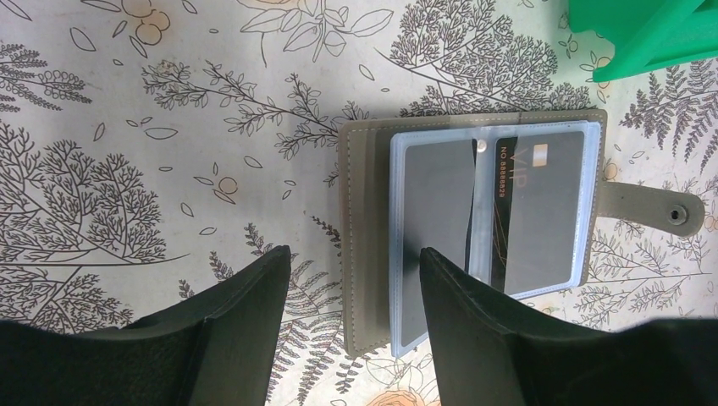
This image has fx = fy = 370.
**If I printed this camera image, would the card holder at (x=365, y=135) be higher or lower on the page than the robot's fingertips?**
In the camera image, the card holder at (x=365, y=135) appears higher than the robot's fingertips.

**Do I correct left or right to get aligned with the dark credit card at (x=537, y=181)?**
Looks like right.

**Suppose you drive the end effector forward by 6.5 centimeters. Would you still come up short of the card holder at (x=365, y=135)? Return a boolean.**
false

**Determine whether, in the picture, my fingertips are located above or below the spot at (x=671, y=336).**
The fingertips appear above the spot at (x=671, y=336) in the picture.

